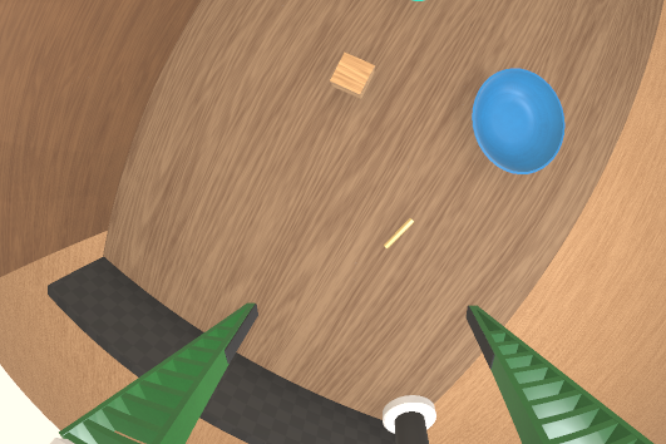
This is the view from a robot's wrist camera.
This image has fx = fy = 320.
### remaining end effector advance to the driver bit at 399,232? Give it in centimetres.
about 24.8 cm

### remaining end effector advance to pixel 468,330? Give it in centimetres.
about 25.2 cm

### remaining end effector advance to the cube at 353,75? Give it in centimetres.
about 22.2 cm

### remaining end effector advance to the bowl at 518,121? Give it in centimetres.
about 25.5 cm

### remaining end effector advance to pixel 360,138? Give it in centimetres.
about 25.7 cm

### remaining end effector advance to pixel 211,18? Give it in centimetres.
about 25.9 cm

